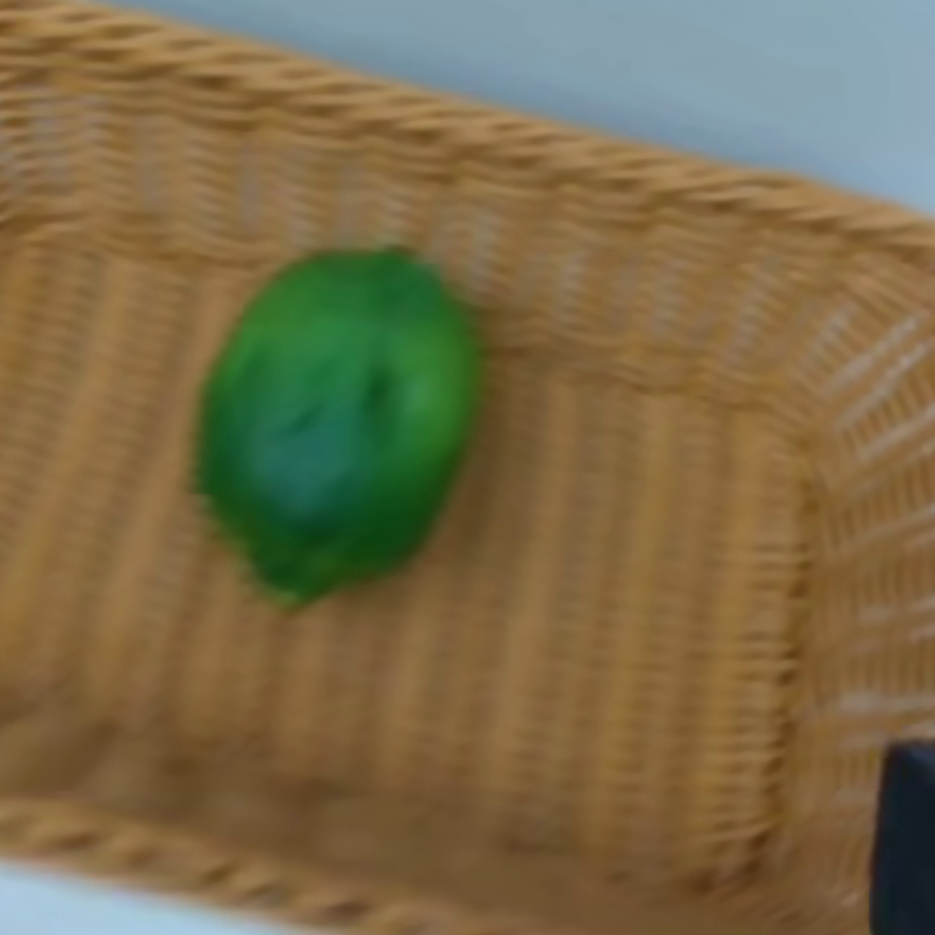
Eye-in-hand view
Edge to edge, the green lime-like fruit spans 0.057 meters.
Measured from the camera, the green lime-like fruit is 0.261 meters away.
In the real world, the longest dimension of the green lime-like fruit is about 0.083 meters.
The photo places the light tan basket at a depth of 0.298 meters.
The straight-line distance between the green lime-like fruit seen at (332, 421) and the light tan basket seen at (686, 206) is 0.106 meters.
